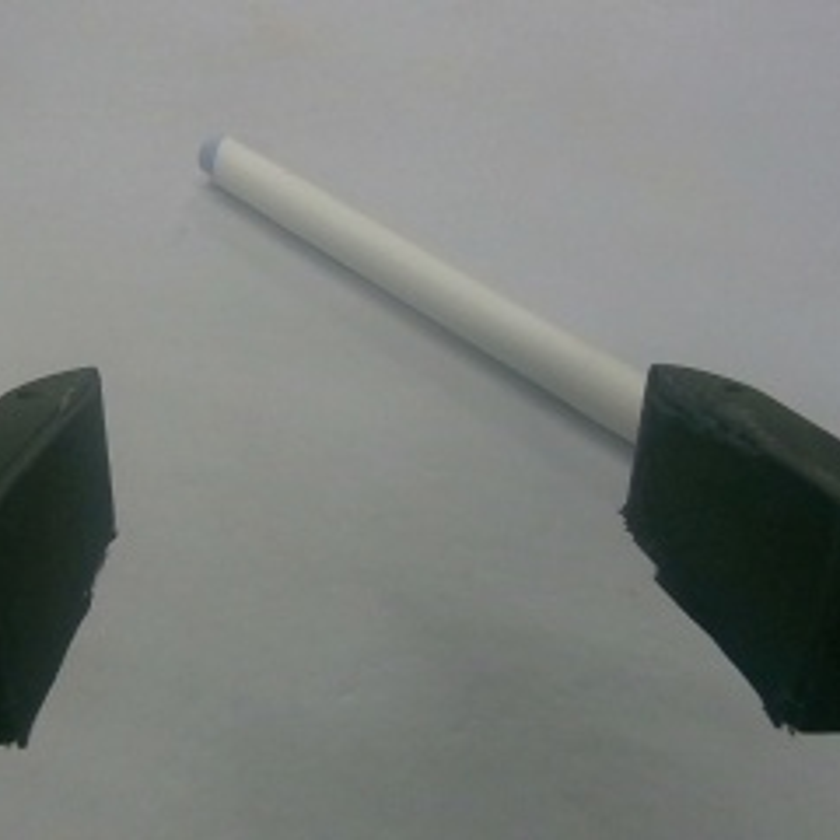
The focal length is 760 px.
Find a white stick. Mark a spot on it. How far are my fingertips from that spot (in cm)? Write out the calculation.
Where the fingertips would meet: pixel (377, 464), depth ~ 11.2 cm
White stick: pixel (579, 372), depth ~ 15.4 cm
Ahead = object depth - fingertip depth = 15.4 - 11.2 = 4.2 cm
Right of the fingertips ~ 4.4 cm
Down from the fingertips ~ -1.6 cm
Straight-line distance = sqrt(ahead**2 + right**2 + down**2) = sqrt(4.2**2 + 4.4**2 + (-1.6)**2) = 6.3 cm
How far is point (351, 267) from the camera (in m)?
0.186
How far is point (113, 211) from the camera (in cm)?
20.8
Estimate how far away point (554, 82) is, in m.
0.226
